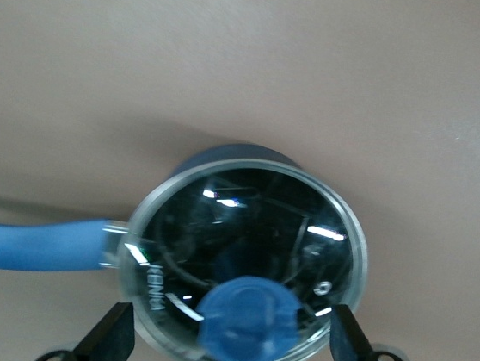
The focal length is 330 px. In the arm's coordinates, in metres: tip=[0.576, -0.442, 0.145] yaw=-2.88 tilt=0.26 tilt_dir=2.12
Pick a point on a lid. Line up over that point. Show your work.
Lid: pixel (236, 238)
Where the gripper would land: (231, 240)
Gap right in the picture ≈ 0.002 m
Gap up in the picture ≈ 0.001 m
Picture right, in the arm's axes = (cos(yaw), sin(yaw)) = (cos(-2.88), sin(-2.88)) = (-0.966, -0.259)
Picture up, in the arm's axes = (-sin(yaw), cos(yaw)) = (0.259, -0.966)
Move = gap right × picture right + gap up × picture up = 0.002 × (-0.966, -0.259) + 0.001 × (0.259, -0.966) = (-0.002, -0.001) m
New position = tip + move = (0.576, -0.442) + (-0.002, -0.001) = (0.574, -0.443) m
Distance to move = √((-0.002)² + (-0.001)²) = 0.002 m
Lined up before moving (within 0.02 m)? 0.002 < 0.02, so yes
